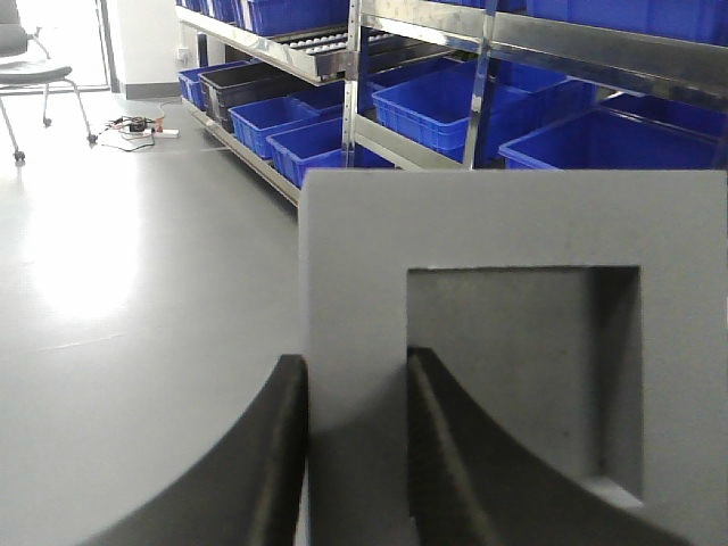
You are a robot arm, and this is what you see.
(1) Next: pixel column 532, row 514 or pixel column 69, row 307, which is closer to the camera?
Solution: Pixel column 532, row 514.
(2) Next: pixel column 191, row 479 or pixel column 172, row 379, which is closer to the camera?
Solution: Pixel column 191, row 479.
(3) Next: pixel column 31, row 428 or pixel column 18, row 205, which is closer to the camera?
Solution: Pixel column 31, row 428.
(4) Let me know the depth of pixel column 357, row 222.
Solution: 0.11m.
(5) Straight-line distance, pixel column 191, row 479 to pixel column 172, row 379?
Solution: 1.62m.
